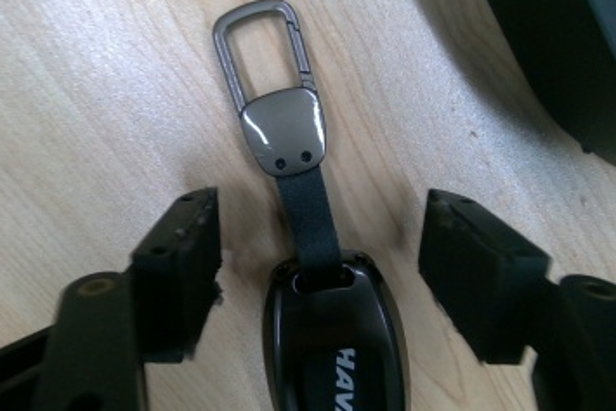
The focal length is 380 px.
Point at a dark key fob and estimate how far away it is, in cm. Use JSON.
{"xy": [334, 337], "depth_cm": 10.0}
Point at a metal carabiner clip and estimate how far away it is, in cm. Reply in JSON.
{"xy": [281, 120], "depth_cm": 9.5}
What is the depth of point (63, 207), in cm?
11.1
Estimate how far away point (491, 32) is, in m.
0.099
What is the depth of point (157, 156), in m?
0.107
